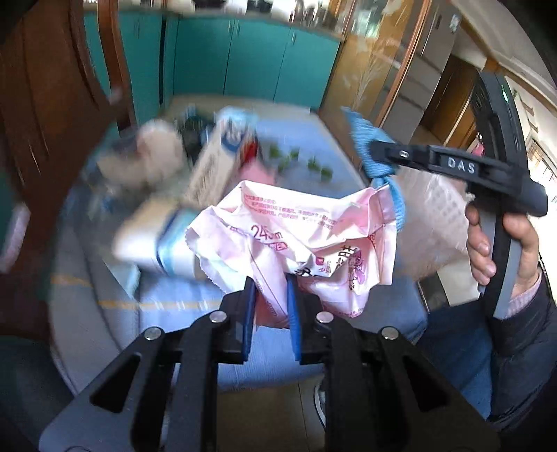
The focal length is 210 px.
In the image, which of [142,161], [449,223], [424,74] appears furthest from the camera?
[424,74]

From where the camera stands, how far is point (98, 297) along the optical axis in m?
0.142

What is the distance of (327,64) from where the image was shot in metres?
1.390

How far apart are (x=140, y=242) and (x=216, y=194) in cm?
10.3

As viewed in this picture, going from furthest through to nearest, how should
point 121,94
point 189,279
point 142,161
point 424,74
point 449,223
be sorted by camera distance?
point 424,74 > point 449,223 > point 121,94 > point 142,161 > point 189,279

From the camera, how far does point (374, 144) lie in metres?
0.188

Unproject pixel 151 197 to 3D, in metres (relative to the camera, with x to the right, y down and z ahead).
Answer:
(-0.146, -0.032, 0.235)

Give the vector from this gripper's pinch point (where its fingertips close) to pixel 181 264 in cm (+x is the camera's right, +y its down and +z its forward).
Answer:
(-8.0, 0.2, 5.0)

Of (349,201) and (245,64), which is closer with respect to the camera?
(349,201)

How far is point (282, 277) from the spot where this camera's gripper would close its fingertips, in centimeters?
1.9

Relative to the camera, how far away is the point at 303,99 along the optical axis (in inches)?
65.48

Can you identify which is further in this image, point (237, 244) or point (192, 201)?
point (192, 201)

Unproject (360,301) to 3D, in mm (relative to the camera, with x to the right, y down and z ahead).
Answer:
(59, 51, 124)

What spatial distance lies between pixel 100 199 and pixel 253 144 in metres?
0.233

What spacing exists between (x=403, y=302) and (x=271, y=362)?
0.570 feet

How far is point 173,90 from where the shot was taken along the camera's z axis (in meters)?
1.357

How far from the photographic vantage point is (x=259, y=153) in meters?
0.347

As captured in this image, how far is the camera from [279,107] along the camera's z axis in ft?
5.387

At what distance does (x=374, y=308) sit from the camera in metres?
0.204

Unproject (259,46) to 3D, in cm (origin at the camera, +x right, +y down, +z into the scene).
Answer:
(-8.3, -137.1, 122.4)

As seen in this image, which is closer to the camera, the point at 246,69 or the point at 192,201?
the point at 192,201

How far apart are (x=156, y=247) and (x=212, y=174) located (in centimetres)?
11.3

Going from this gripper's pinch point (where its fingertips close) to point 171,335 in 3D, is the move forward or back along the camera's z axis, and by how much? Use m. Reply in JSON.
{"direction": "back", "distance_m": 0.061}

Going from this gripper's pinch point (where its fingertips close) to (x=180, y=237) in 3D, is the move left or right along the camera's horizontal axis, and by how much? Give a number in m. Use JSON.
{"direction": "left", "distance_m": 0.079}

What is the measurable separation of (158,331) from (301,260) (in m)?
0.080

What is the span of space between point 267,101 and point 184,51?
846mm

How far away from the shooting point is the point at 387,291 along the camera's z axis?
0.723ft
